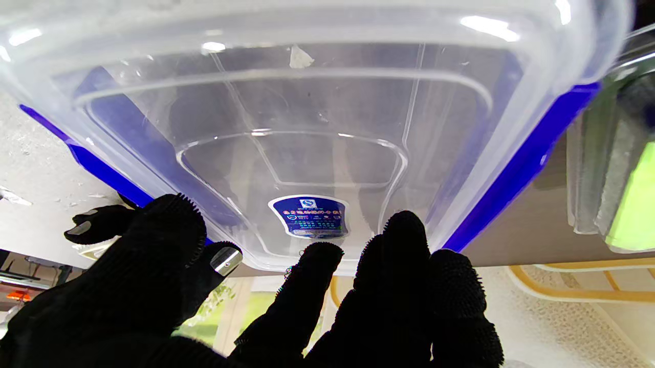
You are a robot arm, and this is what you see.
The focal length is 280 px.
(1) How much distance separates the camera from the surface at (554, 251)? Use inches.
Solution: 13.0 in.
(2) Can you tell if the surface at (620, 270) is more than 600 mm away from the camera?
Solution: No.
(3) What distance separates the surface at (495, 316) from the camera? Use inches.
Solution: 14.8 in.
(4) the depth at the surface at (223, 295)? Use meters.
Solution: 0.664 m.
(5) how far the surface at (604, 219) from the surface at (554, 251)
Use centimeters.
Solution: 22.6 cm.
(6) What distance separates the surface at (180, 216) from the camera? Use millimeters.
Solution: 79 mm.
